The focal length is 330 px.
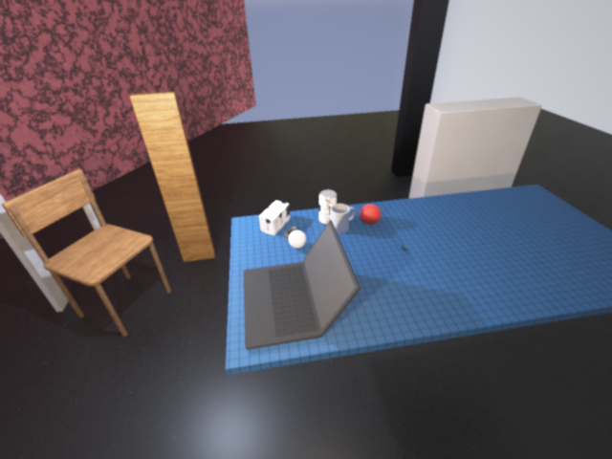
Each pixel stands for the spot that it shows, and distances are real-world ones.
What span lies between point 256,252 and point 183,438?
1012 mm

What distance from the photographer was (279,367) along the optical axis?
1769mm

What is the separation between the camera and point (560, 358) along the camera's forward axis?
1767 mm

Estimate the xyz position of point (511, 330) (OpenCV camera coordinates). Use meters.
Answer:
(1.207, 0.593, 1.920)

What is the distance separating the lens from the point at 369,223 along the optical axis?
125.8cm

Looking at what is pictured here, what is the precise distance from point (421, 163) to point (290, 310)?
1560 mm

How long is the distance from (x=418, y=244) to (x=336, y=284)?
1.503 ft

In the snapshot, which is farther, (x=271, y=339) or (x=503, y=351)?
(x=503, y=351)

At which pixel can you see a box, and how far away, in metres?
[274, 217], 1.221 metres

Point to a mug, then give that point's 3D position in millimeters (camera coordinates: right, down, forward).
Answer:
[341,218], at (133, -41, 1211)

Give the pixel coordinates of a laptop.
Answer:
[298, 295]

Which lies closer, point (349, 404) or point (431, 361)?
point (349, 404)

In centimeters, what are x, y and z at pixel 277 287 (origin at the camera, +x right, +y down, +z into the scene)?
(-8.7, 17.9, 100.9)

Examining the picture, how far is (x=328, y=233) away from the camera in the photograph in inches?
39.40

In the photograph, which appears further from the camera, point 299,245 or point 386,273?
point 299,245

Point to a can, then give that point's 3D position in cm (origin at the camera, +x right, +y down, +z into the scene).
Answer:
(326, 205), at (7.9, -9.3, 124.8)

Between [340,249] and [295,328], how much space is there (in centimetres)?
24.8

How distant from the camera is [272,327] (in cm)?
88.8

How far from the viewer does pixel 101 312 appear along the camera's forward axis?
6.962 ft

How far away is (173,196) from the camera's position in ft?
7.151

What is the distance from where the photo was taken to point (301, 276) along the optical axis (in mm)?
1045
